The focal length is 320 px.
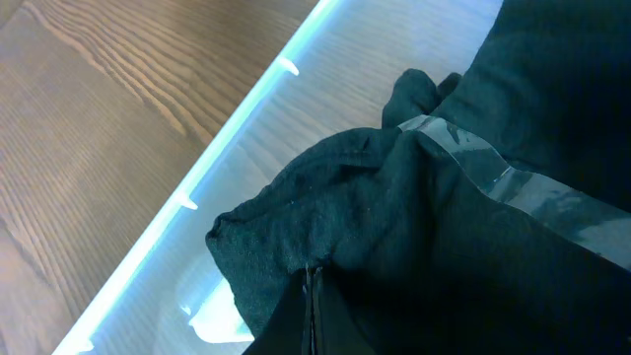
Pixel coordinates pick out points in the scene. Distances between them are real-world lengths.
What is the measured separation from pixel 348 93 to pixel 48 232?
318mm

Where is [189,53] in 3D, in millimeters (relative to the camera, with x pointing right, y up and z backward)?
(-124, 123, -321)

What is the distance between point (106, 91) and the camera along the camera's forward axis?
13.74 inches

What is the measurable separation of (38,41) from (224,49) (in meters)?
0.324

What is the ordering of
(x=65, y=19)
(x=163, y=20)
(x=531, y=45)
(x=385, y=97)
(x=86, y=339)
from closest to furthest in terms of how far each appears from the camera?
(x=531, y=45), (x=385, y=97), (x=86, y=339), (x=163, y=20), (x=65, y=19)

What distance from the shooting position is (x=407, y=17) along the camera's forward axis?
248 mm

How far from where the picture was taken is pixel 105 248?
0.281m

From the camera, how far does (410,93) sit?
211 millimetres

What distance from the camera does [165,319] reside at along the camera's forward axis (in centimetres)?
23.9

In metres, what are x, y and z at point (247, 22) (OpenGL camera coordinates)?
(-0.062, 0.148, -0.307)

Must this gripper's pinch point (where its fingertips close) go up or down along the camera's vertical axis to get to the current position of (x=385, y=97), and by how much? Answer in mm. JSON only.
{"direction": "up", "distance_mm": 93}

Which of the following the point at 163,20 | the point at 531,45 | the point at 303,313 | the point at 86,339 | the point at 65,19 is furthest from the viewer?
the point at 65,19

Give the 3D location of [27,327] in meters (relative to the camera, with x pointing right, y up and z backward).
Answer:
(-0.255, -0.136, -0.284)

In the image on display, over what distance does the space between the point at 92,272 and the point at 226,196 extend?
14.4cm

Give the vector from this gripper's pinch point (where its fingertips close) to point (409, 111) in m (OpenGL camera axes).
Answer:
(0.062, 0.076, -0.109)

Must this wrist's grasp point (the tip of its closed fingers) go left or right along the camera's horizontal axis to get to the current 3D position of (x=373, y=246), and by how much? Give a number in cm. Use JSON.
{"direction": "right", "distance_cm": 2.8}

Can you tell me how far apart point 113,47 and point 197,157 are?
0.691 ft

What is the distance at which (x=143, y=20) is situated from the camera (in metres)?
0.367

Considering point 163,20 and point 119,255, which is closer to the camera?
point 119,255

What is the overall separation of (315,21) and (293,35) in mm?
23

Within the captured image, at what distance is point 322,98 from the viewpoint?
252mm

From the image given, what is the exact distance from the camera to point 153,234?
0.864 feet

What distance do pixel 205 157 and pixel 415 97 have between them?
0.172m

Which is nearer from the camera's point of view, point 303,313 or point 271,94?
point 303,313

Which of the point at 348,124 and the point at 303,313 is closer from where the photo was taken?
the point at 303,313

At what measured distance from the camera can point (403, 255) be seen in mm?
150

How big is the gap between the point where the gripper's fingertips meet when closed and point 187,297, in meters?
0.180
